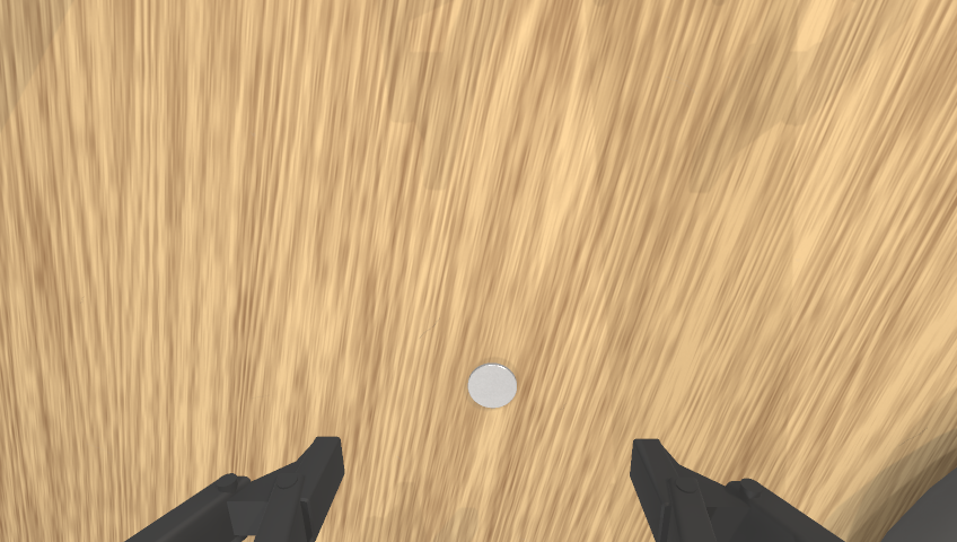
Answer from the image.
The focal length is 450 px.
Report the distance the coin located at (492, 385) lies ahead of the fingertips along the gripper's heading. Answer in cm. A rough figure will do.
About 5 cm.
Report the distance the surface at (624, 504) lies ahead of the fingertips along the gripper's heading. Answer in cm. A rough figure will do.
About 5 cm.
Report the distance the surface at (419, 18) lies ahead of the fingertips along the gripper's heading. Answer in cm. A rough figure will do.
About 6 cm.
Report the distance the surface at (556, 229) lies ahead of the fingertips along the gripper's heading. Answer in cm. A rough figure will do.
About 5 cm.
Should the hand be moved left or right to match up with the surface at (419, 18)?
Left.
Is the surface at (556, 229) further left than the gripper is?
No.
